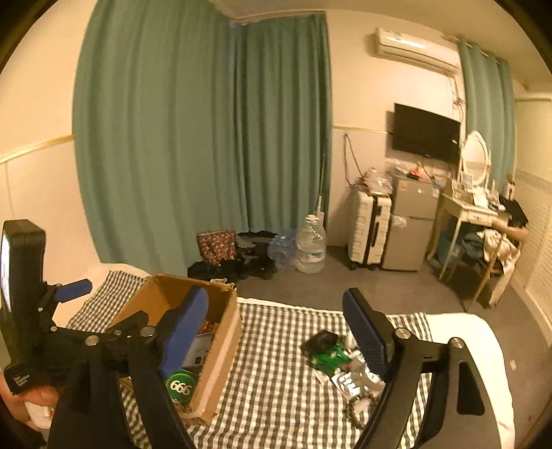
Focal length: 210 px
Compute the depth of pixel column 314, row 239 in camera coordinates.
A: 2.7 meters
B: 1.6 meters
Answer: B
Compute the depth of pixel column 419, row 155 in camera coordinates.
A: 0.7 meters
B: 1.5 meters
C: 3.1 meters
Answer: B
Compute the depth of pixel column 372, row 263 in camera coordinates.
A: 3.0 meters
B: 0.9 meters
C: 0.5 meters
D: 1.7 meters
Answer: D
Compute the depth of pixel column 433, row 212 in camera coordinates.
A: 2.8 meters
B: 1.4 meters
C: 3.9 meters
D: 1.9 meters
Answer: B
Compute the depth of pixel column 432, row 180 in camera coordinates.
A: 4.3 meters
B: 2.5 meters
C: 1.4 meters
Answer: C
